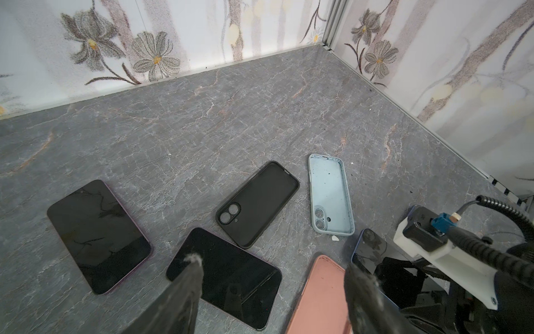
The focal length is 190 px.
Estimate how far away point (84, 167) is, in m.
0.305
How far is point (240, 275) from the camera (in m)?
0.256
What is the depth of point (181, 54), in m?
0.466
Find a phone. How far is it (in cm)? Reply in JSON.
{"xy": [108, 246], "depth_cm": 24.8}
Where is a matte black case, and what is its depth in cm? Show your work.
Pixel: (262, 197)
Edges: (228, 235), (285, 169)
Size in pixels = √((285 - 228)² + (235 - 169)²) = 87 px
True size ≈ 15.1 cm
Distance = focal length · true size / size in pixels = 190 · 15.1 / 87 = 33.0 cm
